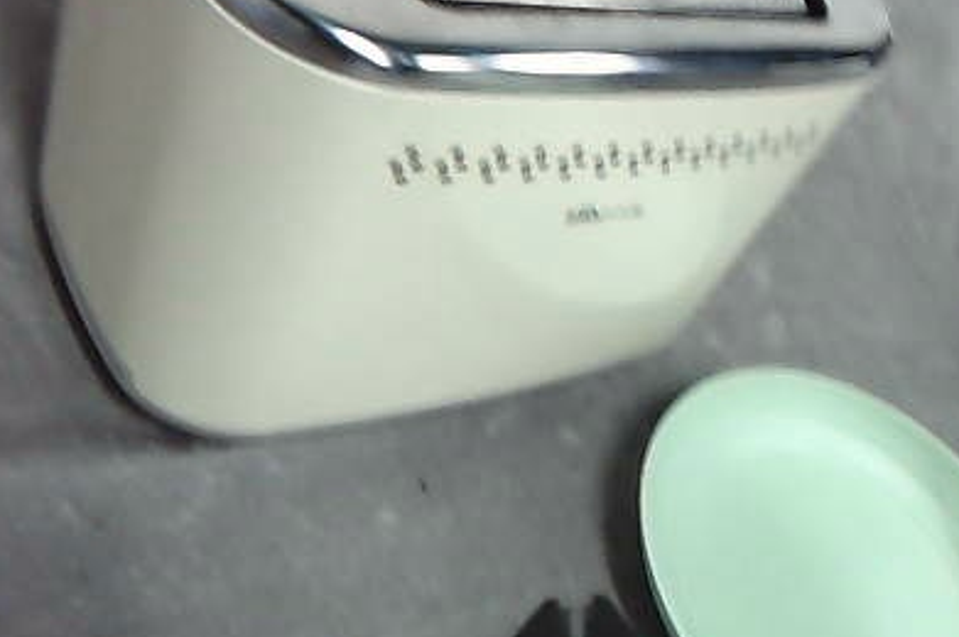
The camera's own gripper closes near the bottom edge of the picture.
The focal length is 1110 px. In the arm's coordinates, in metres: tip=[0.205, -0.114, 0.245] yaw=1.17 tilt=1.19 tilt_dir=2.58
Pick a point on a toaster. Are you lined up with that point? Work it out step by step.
Toaster: at (391, 216)
Spot straight below the gripper: below the picture
Error right in the picture ~ -0.021 m
Error up in the picture ~ 0.179 m
Picture right, in the arm's axes = (cos(yaw), sin(yaw)) = (cos(1.17), sin(1.17)) = (0.390, 0.921)
Picture up, in the arm's axes = (-sin(yaw), cos(yaw)) = (-0.921, 0.390)
Move = error right * picture right + error up * picture up = -0.021 * (0.390, 0.921) + 0.179 * (-0.921, 0.390) = (-0.173, 0.050) m
Target = tip + move = (0.205, -0.114) + (-0.173, 0.050) = (0.032, -0.064) m
Distance to move = sqrt((-0.173)**2 + 0.050**2) = 0.180 m
Lined up (within 0.02 m)? 0.180 >= 0.02, so no
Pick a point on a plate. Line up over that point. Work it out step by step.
Plate: at (852, 594)
Spot straight below the gripper: below the picture
Error right in the picture ~ 0.212 m
Error up in the picture ~ 0.202 m
Picture right, in the arm's axes = (cos(yaw), sin(yaw)) = (cos(1.17), sin(1.17)) = (0.390, 0.921)
Picture up, in the arm's axes = (-sin(yaw), cos(yaw)) = (-0.921, 0.390)
Move = error right * picture right + error up * picture up = 0.212 * (0.390, 0.921) + 0.202 * (-0.921, 0.390) = (-0.103, 0.274) m
Target = tip + move = (0.205, -0.114) + (-0.103, 0.274) = (0.102, 0.160) m
Distance to move = sqrt((-0.103)**2 + 0.274**2) = 0.293 m
Lined up before moving (within 0.02 m)? 0.293 >= 0.02, so no
